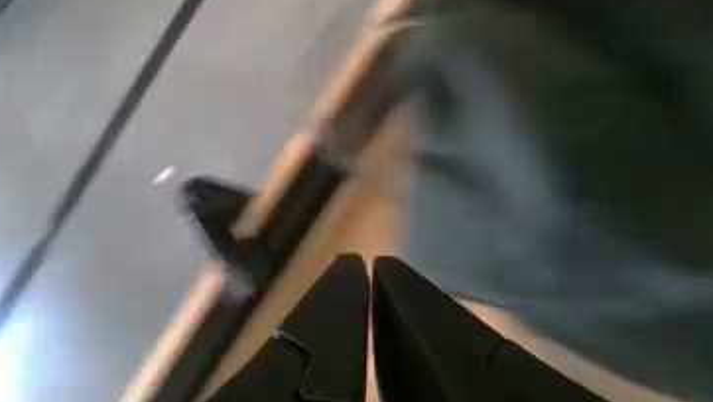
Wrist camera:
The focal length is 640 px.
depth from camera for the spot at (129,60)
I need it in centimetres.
Roughly 175.4 cm
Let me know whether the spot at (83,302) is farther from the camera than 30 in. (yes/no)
Yes
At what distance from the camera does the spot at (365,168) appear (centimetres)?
Roughly 34.2 cm
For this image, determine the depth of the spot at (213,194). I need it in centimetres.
Roughly 36.3 cm
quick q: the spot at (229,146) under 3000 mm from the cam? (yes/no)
Yes
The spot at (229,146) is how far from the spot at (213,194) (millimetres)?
Roughly 1153 mm
